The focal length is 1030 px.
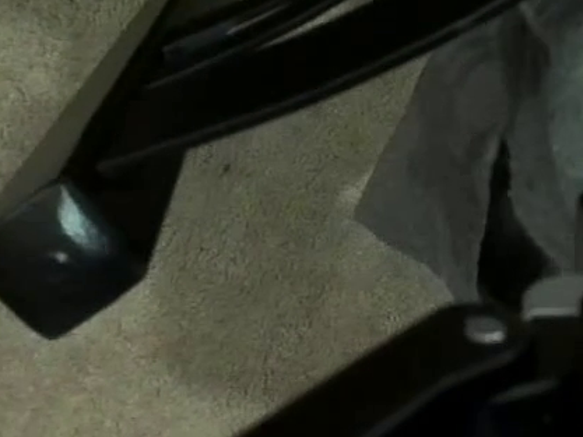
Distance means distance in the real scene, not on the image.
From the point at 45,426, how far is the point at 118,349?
12.4 cm

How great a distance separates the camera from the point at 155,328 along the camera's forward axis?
1.166 metres

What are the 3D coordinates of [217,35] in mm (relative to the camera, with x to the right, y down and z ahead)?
(-19, -48, 273)

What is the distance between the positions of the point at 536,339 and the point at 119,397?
110.4cm

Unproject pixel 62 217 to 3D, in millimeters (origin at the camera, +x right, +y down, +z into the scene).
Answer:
(-40, -1, 194)

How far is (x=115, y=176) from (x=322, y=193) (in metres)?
0.900

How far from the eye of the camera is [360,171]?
1.091 metres

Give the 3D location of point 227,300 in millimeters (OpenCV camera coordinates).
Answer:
(-66, 89, 1147)

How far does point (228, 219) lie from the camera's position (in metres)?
1.124

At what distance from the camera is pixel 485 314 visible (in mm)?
122

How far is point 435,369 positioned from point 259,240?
39.94 inches

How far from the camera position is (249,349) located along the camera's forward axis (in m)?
1.158

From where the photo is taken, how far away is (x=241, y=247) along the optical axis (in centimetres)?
113.0

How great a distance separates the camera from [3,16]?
1.103m

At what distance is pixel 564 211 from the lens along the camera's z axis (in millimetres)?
169

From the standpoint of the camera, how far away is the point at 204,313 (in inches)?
45.43
